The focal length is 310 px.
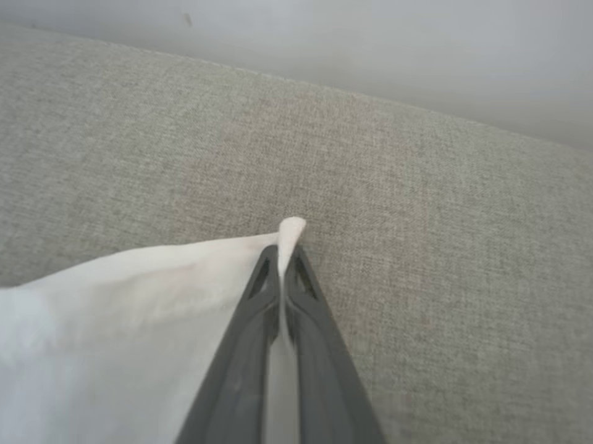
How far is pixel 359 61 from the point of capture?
0.861 ft

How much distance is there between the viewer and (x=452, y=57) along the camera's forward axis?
240mm

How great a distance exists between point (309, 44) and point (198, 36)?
9.8 centimetres

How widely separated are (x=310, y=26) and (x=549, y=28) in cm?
16.5

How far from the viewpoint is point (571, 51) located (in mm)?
215

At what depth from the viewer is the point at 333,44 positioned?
0.835 feet

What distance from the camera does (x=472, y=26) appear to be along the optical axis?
0.218 m

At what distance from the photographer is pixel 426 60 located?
9.75 inches

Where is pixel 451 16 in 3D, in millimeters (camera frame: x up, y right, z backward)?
(140, 106, -216)

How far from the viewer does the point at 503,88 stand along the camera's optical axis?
0.252m

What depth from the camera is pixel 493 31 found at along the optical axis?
0.217 m

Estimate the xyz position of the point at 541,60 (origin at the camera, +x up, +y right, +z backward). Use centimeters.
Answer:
(11.8, 17.8, -22.5)

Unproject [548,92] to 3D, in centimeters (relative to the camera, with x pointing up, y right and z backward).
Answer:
(10.3, 20.0, -24.5)

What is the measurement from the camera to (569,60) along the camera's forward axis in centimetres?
22.0
